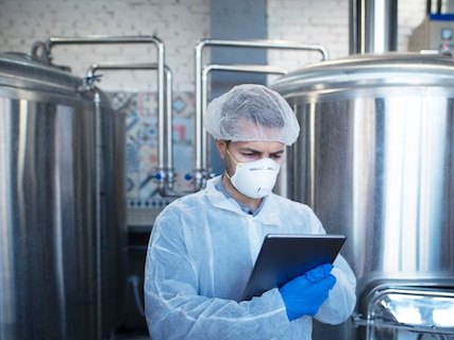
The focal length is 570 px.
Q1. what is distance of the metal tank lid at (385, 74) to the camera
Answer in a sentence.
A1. The metal tank lid at (385, 74) appears at a camera distance of 1.7 m.

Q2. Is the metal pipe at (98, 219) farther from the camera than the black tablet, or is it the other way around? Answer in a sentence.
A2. Of the metal pipe at (98, 219) and the black tablet, the one sitting further away is the metal pipe.

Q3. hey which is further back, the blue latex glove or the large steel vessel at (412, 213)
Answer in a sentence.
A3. As for the blue latex glove and the large steel vessel at (412, 213), the farther away is the large steel vessel.

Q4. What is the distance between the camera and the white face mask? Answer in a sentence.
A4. The distance from the camera to the white face mask is 1.3 m.

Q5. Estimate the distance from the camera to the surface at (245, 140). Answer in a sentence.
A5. The distance from the camera to the surface at (245, 140) is 1.3 m.

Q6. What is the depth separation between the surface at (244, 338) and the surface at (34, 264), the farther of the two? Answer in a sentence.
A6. Subtracting the depth of the surface at (244, 338) from that of the surface at (34, 264) gives 0.6 m.

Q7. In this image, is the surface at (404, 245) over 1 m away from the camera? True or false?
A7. True.

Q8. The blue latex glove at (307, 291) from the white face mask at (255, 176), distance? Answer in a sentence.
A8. The blue latex glove at (307, 291) and the white face mask at (255, 176) are 0.3 m apart.

